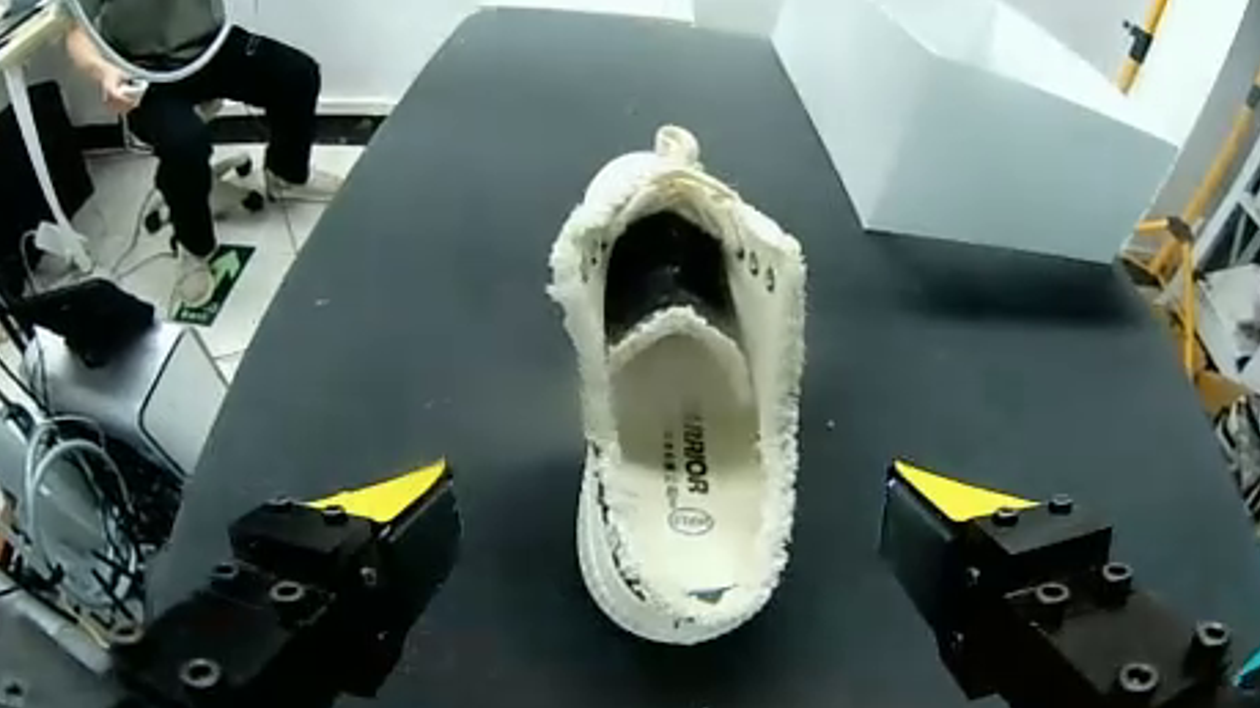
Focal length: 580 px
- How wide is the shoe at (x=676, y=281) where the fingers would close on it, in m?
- 0.077 meters
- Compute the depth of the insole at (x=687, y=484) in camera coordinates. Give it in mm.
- 209 millimeters
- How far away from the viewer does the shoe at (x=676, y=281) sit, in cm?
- 24.0 centimeters
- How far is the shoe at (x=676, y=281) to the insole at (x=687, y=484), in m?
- 0.082 meters
